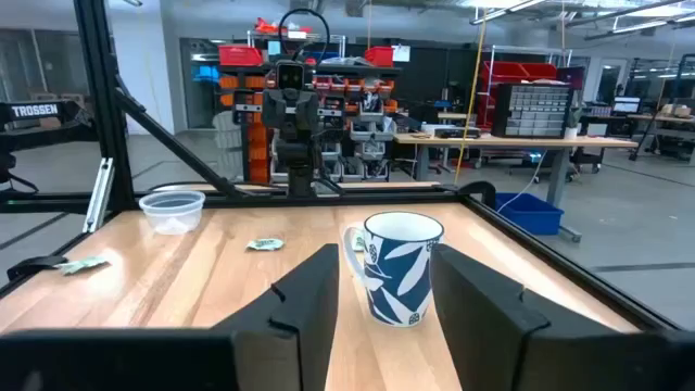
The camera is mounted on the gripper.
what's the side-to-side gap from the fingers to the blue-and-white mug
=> Around 2.7 cm to the right.
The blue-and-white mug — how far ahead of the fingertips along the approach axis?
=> It's 20.3 cm.
